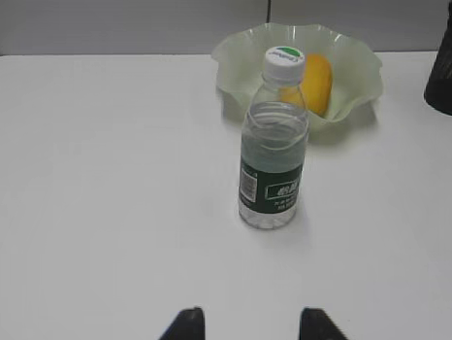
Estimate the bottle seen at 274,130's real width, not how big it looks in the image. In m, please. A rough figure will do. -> 0.05 m
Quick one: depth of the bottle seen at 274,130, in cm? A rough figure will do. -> 39 cm
